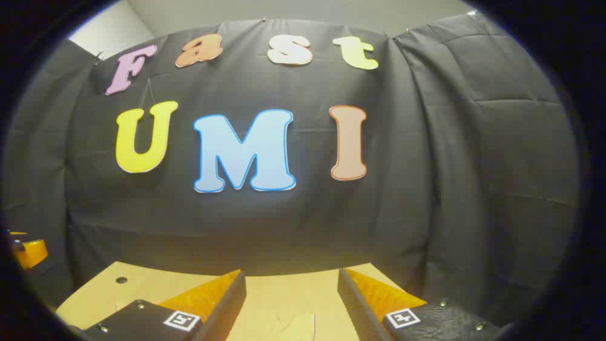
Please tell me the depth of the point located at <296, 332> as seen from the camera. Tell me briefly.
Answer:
Roughly 306 mm from the viewpoint.
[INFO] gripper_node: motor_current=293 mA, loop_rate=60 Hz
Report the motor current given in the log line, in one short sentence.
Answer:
The motor current is 293 mA.
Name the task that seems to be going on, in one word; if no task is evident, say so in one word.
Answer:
Unclear
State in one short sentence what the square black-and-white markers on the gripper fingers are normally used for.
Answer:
They are normally used to let a camera track the position of the fingers.
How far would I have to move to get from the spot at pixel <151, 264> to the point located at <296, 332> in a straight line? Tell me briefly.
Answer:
I'd say 662 mm.
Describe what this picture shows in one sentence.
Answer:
A fisheye view shows a two-fingered gripper over a light wooden surface, facing a black cloth backdrop with colourful letters spelling "Fast UMI".
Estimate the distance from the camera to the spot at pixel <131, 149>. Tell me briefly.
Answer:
I'd say 645 mm.
